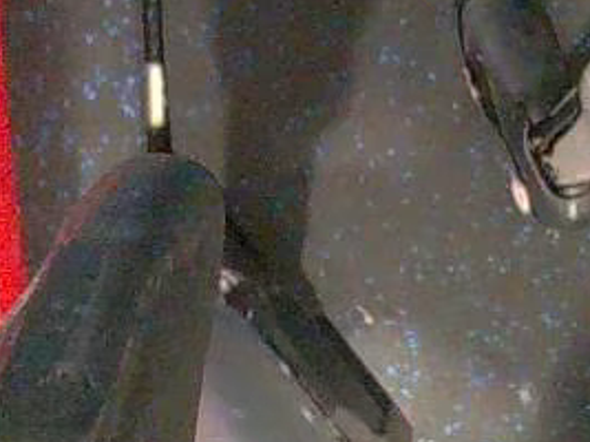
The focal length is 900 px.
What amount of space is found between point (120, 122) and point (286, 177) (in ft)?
0.41

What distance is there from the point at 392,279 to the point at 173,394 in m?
0.62

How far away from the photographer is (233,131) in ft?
2.15

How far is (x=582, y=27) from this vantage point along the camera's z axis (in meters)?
0.66

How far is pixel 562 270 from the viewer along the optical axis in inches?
27.51

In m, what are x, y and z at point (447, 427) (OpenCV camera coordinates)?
(0.124, 0.166, 0.733)

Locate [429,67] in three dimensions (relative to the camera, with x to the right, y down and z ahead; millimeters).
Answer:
(101, -114, 653)

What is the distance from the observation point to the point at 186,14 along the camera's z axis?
2.078 ft

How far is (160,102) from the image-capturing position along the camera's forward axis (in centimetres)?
64.7

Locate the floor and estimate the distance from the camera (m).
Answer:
(385, 96), 0.656 m

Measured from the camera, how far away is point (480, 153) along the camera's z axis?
674 millimetres

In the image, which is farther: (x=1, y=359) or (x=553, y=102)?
(x=553, y=102)

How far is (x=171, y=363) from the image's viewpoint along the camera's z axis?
0.08m

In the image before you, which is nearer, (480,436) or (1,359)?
(1,359)

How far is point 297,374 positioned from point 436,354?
45.9cm

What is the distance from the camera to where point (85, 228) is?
81 mm

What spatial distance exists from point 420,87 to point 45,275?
23.65 inches
